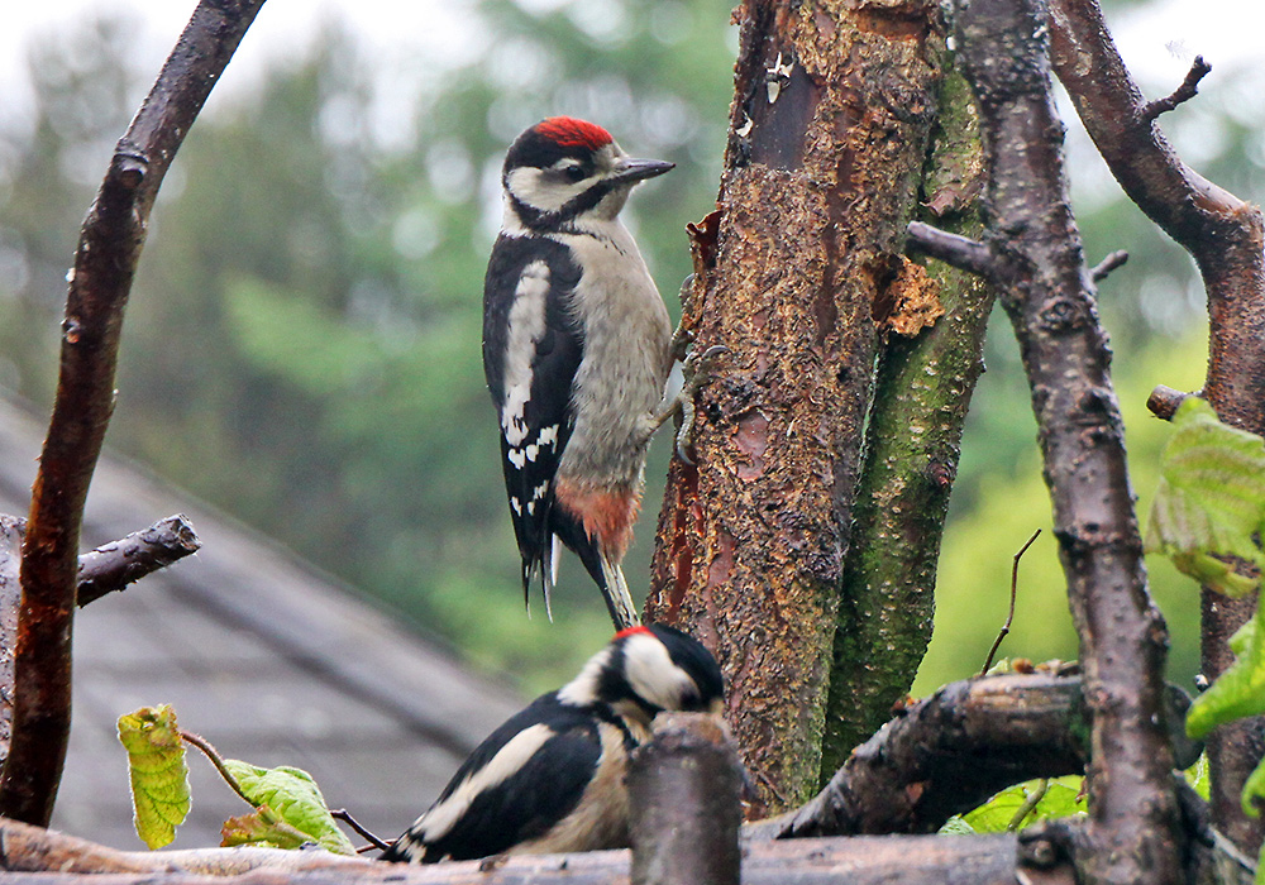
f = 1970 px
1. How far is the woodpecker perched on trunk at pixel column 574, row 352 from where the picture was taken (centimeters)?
The woodpecker perched on trunk at pixel column 574, row 352 is at a depth of 78.1 centimeters.
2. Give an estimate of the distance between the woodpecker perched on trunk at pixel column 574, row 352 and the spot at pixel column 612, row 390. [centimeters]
The vector from the woodpecker perched on trunk at pixel column 574, row 352 to the spot at pixel column 612, row 390 has a length of 2.6 centimeters.
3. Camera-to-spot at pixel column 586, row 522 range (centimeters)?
From the lens, the spot at pixel column 586, row 522 is about 78.6 centimeters away.
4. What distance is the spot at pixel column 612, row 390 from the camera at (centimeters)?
The distance from the camera to the spot at pixel column 612, row 390 is 76.8 centimeters.
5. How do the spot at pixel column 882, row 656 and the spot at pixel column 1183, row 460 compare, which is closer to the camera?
Of the two, the spot at pixel column 882, row 656 and the spot at pixel column 1183, row 460, the one nearest the camera is the spot at pixel column 1183, row 460.
